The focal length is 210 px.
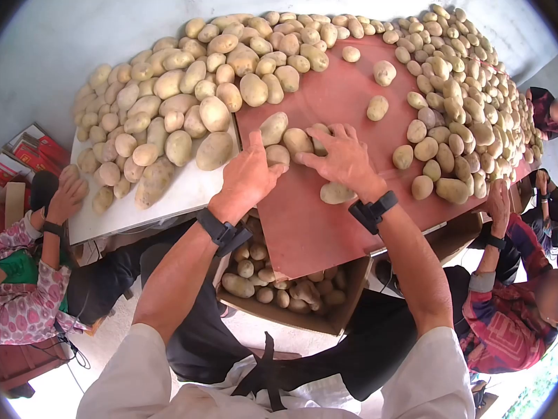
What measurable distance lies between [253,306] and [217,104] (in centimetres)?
54.3

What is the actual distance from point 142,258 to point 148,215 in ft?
0.396

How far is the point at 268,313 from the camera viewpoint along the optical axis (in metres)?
0.579

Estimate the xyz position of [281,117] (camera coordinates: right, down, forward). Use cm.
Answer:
(0.4, -18.0, 39.1)

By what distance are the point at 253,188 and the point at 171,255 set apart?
156 millimetres

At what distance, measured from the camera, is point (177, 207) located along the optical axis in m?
0.431

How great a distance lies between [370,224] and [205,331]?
0.367m

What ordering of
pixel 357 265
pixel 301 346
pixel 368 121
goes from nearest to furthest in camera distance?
pixel 368 121 < pixel 357 265 < pixel 301 346

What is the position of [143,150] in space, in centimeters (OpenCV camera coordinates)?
(-26.7, -11.7, 35.3)

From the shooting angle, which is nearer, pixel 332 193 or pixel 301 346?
pixel 332 193

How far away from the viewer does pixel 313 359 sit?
1.341ft

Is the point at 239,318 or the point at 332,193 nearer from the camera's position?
the point at 332,193

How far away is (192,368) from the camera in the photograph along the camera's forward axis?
318mm

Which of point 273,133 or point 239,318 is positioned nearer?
point 273,133

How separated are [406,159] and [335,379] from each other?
1.653ft

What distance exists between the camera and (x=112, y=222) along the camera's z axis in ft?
1.347

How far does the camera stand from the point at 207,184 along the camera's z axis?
44.2 cm

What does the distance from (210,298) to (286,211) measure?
0.249m

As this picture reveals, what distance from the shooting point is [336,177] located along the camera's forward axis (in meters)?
0.340

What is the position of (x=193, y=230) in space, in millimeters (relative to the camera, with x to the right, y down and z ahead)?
(-122, 30, 289)

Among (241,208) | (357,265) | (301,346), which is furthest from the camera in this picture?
(301,346)

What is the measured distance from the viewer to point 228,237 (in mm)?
299

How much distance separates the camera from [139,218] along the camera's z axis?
1.387ft
